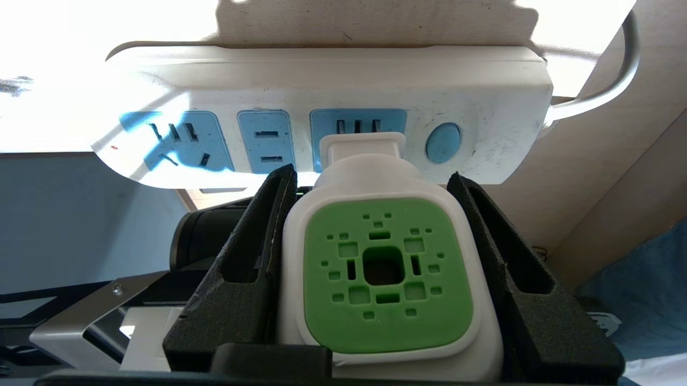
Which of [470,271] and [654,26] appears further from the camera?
[654,26]

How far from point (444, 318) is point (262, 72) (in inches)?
4.59

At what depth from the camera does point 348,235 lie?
0.09 m

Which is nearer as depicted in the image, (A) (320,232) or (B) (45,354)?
(A) (320,232)

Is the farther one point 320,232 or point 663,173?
point 663,173

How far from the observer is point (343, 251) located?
0.283ft

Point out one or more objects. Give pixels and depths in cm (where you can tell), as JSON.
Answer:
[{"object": "power strip", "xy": [332, 115]}, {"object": "blue button", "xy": [443, 142], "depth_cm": 16.7}]

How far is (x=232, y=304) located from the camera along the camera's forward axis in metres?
0.08

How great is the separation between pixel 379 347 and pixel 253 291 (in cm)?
3.1

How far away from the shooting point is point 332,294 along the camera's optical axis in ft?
0.26

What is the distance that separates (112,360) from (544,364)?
43.4 centimetres

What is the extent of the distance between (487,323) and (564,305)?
1.7cm

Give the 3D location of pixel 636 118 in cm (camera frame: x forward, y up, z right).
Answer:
(108.4, 24.8, 92.8)

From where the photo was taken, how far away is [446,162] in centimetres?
17.3

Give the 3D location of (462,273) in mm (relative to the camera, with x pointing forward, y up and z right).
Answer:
(82, -18, 28)

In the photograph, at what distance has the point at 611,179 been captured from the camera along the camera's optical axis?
129.7 cm

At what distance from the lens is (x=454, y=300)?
78mm

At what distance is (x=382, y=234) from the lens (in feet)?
0.29
